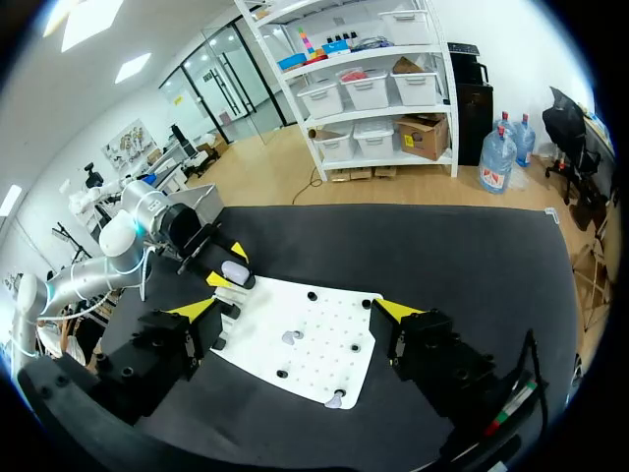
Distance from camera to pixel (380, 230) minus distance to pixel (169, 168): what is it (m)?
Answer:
Roughly -1.40m.
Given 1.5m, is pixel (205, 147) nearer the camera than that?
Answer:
No.
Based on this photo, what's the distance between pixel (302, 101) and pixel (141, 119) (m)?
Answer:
Roughly 3.83m.
